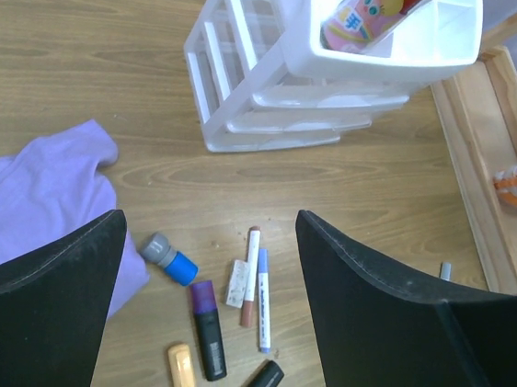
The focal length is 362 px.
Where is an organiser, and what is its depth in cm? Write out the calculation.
Position in the image: (232, 68)
Edges: (184, 49), (479, 49)
Span in the image = 479 - 184 = 295 px
Actual span ~ 35.5 cm
Distance = focal length * actual span / span in the image = 362 * 35.5 / 295 = 43.6 cm
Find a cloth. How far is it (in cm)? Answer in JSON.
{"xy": [12, 206], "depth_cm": 35.0}
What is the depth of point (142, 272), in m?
0.367
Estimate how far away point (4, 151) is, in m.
0.383
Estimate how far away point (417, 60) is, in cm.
35.7
